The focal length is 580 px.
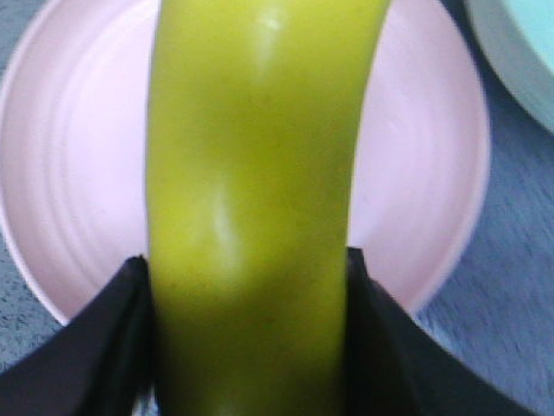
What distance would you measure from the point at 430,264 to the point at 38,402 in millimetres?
180

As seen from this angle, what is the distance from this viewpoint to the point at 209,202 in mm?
97

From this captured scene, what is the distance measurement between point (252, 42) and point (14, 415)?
61mm

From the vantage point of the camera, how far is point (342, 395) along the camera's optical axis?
0.115m

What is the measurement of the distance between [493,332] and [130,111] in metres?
0.180

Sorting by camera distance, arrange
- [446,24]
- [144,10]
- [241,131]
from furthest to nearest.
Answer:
[144,10], [446,24], [241,131]

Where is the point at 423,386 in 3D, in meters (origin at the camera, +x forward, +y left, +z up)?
(0.082, -0.020, -0.024)

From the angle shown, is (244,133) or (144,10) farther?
(144,10)

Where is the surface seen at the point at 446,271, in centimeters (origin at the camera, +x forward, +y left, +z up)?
(22.4, -6.4, -2.4)

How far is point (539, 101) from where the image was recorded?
18.6 centimetres

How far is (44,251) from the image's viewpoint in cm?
23.5

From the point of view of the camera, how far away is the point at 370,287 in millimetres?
111

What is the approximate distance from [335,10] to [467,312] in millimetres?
184

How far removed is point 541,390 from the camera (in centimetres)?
24.3

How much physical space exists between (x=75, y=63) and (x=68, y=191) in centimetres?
5.7

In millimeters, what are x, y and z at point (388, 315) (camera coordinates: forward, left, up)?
(102, -19, -18)

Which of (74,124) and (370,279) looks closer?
(370,279)

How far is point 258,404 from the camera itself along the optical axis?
0.346 feet

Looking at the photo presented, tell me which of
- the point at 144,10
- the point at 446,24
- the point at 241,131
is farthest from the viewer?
the point at 144,10

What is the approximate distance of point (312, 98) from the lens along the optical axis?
95mm

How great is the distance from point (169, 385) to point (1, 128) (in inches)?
6.53

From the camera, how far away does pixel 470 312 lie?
24.7cm

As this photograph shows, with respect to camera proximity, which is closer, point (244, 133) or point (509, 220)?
point (244, 133)
